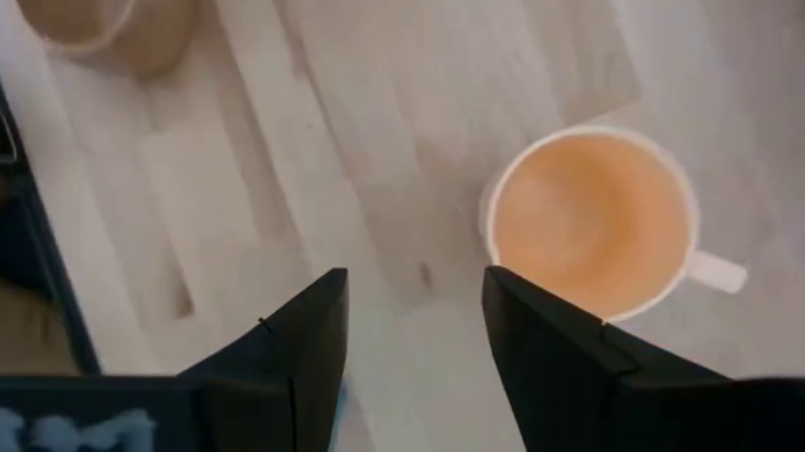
- Tell me how far the end effector's fingertips are from the tan mug seen at x=106, y=11.
(a) 171 mm (b) 93 mm (c) 578 mm (d) 314 mm
- d
